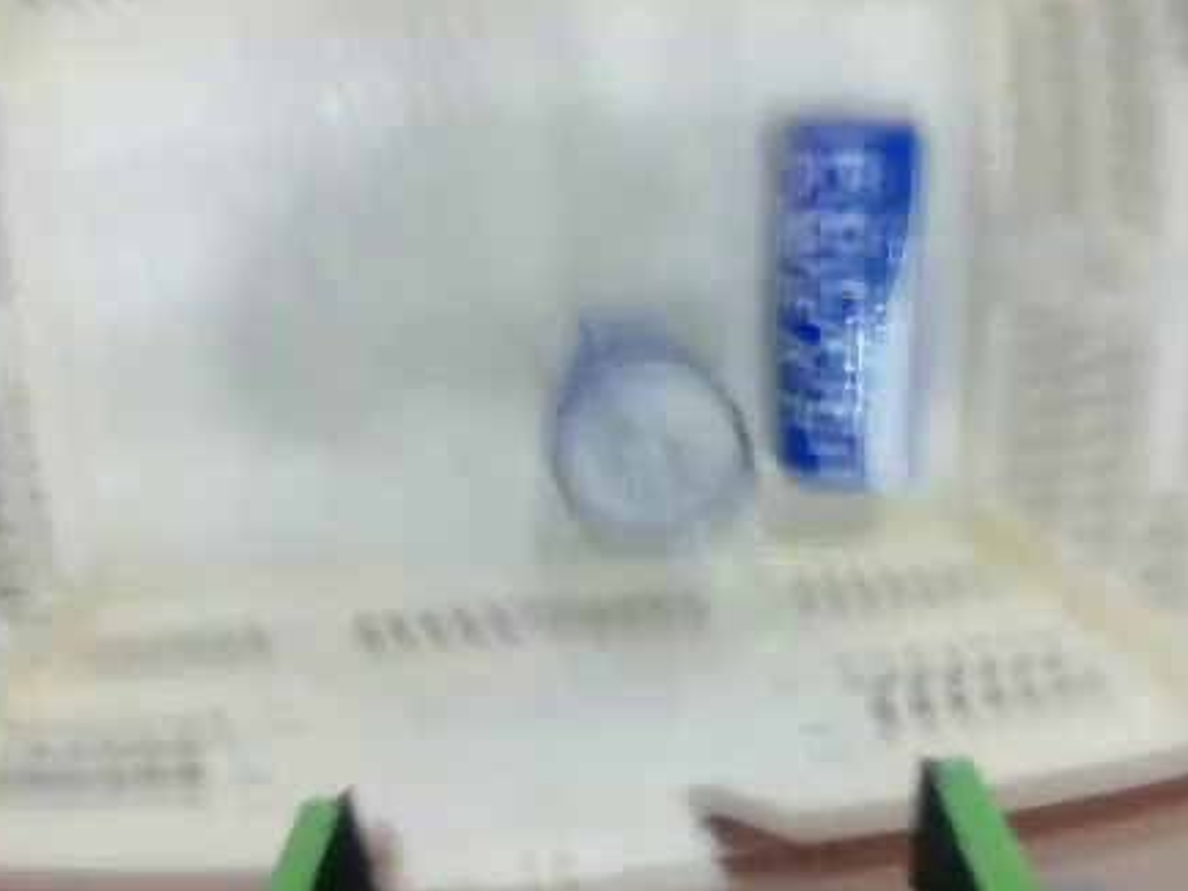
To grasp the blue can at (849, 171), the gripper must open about 0.048 meters.
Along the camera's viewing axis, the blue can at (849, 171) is 0.307 meters out.
